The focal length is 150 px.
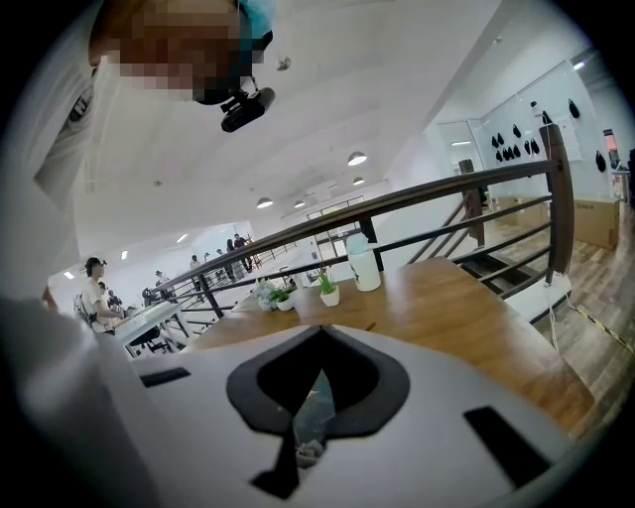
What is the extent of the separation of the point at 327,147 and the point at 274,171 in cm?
183.7

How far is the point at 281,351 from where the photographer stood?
7.0cm

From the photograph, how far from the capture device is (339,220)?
0.68 metres

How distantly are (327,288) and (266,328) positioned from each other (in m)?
0.24

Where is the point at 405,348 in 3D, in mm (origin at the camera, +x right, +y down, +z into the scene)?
(45, 52, 66)

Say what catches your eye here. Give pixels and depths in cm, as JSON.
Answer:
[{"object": "white bottle", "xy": [362, 265], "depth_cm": 44.1}, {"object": "dark railing", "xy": [444, 190], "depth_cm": 53.0}]

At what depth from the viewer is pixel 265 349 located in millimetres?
70

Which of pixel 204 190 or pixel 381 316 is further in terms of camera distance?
pixel 204 190

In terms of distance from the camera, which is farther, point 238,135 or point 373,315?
point 238,135

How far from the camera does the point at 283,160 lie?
402.5 centimetres

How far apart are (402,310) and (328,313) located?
0.20 m

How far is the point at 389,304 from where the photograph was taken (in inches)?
14.30

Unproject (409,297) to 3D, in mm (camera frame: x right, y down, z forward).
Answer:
(232, 121, 355)

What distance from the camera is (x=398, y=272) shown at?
503mm

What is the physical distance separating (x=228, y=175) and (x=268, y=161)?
124.0 cm

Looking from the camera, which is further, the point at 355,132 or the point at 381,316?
the point at 355,132

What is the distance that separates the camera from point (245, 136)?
2685 mm

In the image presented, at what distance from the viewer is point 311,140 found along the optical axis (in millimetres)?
3552
